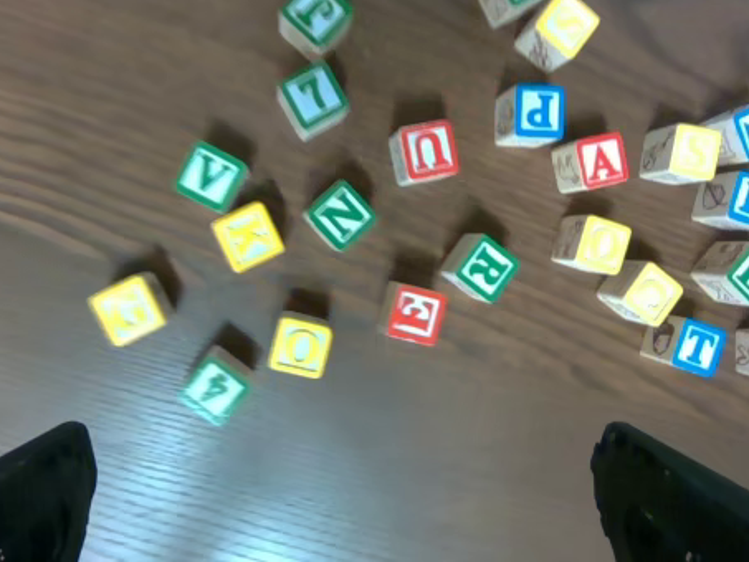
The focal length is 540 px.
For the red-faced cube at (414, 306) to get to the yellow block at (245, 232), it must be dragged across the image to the left.
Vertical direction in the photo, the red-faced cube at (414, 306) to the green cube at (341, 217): up.
